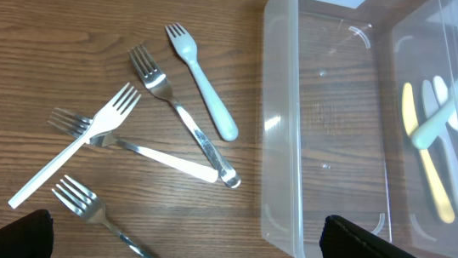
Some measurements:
1. Approach-axis distance from fingertips to the translucent white plastic utensil at (439, 86), please.
23.7 cm.
2. What is the forward (approach-axis) distance from the jaw tips to the metal fork at (155, 79)?
23.5 cm.
3. What lateral offset separates the translucent white plastic utensil at (439, 86) from the gripper's fingertips?
Right 29.4 cm.
4. Compared with the jaws, is the white plastic fork at (113, 113) on the left or the right?
Left.
5. Teleop check — nudging the hand 30 cm forward, would it still be short of the white plastic fork at (113, 113)? Write 1 for yes and 0 for no.
0
6. How far laterally do the gripper fingers have to travel to be aligned with the metal fork at (155, 79)?
Left 3.8 cm.
